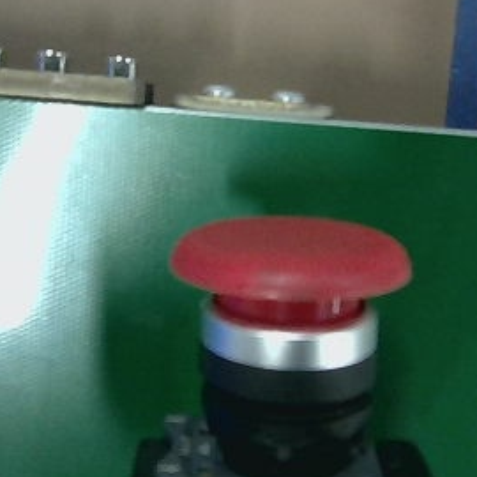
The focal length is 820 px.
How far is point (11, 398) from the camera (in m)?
0.178
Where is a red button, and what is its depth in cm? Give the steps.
Location: (288, 271)
Opposite edges: (174, 270), (410, 270)
Size in pixels = 410 − 174 = 236 px
Real size ≈ 4.2 cm
Distance = focal length × real size ÷ size in pixels = 820 × 4.2 ÷ 236 = 14.6 cm
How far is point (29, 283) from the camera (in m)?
0.175
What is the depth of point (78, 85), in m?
0.168
